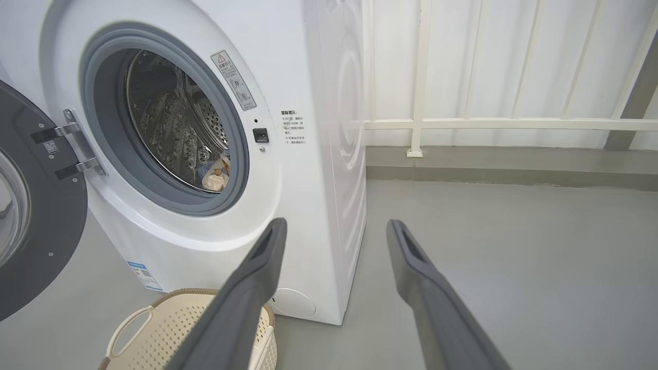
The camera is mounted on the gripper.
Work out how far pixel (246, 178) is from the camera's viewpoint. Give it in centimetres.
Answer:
42.4 cm
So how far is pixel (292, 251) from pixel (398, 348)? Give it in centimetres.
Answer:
30.1 cm
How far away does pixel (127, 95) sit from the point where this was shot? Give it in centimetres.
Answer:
47.4 cm
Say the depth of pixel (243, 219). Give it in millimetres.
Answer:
468 mm
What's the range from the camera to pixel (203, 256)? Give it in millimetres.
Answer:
527 mm
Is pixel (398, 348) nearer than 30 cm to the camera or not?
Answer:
no
